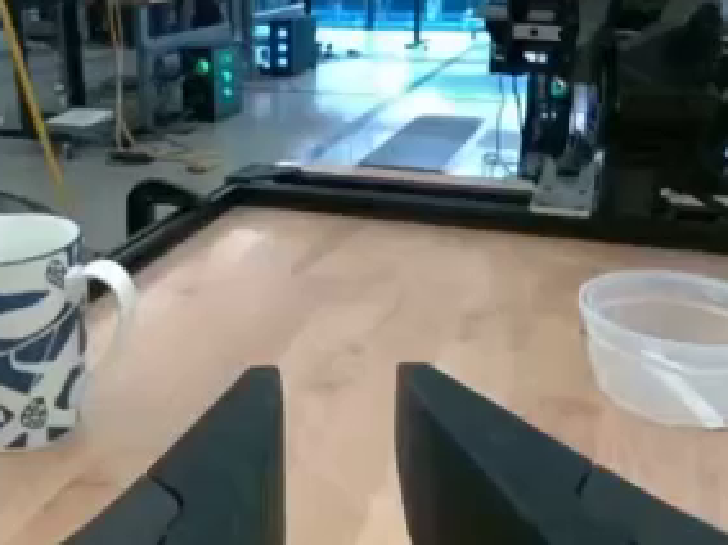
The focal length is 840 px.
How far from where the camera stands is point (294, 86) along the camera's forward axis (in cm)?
607.7

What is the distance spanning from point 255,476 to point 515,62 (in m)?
0.56

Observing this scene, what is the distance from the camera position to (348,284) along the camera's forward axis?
0.64 metres

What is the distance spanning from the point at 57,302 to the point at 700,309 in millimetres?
367

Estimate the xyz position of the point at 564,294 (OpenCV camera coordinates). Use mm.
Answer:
(144, 15, 632)

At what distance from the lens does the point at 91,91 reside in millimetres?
5382

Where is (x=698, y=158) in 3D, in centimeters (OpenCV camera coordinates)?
(27.4, -9.6, 72.7)

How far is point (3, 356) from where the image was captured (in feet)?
1.26

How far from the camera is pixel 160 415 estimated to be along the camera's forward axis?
1.500ft

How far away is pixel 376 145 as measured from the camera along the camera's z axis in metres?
4.76

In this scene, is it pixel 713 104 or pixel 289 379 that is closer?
pixel 289 379

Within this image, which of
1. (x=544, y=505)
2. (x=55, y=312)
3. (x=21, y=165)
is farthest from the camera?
(x=21, y=165)

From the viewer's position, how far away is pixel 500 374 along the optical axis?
1.685 feet

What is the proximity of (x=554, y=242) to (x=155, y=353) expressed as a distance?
0.37 meters

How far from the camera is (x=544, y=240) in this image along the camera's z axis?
741mm

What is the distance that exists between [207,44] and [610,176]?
4942 mm

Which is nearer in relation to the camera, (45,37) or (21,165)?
(21,165)

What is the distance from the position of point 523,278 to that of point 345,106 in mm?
5005

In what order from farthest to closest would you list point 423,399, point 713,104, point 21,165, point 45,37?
point 45,37 > point 21,165 > point 713,104 > point 423,399

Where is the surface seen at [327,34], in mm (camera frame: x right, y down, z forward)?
(-272, -1724, 5999)

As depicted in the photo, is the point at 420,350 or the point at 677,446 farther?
the point at 420,350

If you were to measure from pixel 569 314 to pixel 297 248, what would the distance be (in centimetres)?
23.6

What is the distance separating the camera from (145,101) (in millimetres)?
5109
